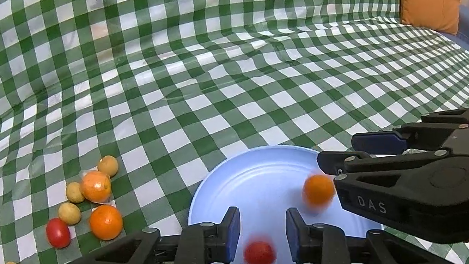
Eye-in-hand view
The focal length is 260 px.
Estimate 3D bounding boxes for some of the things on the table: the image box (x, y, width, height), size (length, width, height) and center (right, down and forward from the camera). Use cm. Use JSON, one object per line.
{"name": "small brown longan fruit", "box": [58, 202, 23, 23], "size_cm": [2.4, 2.4, 2.2], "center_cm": [-19.6, 9.3, 25.6]}

